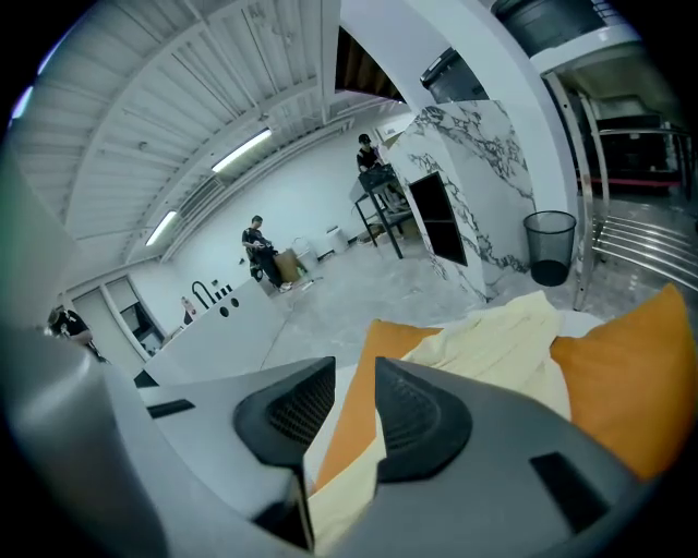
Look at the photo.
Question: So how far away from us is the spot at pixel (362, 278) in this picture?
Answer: 1.62 m.

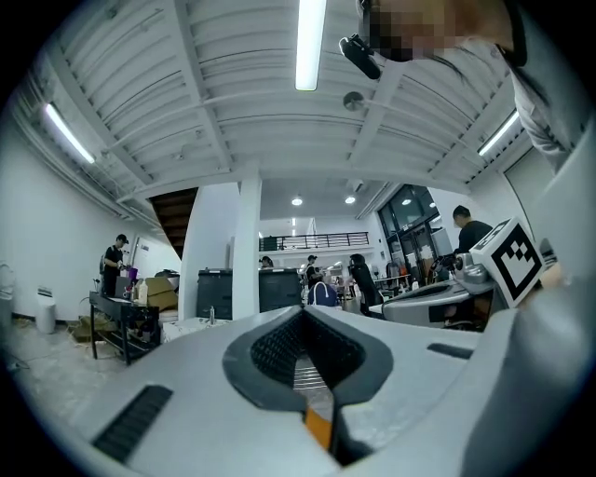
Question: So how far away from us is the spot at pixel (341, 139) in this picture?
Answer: 1.68 m.

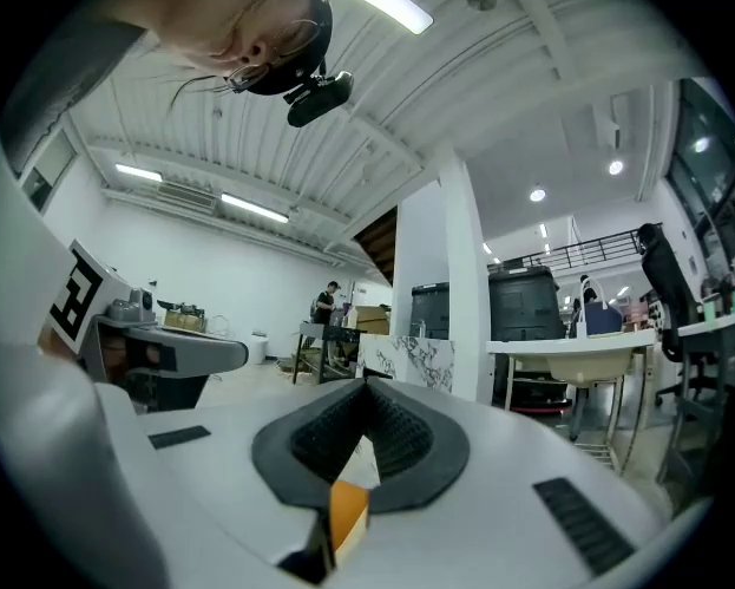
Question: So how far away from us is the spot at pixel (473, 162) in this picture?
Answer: 3.32 m.

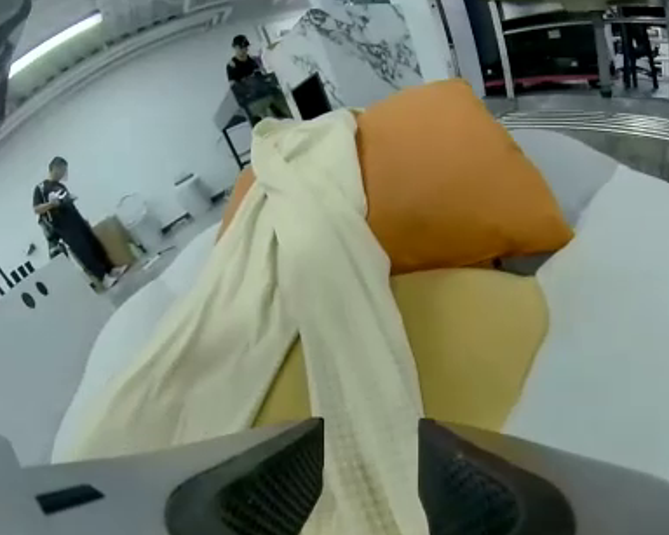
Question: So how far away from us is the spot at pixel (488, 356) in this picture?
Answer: 0.16 m.

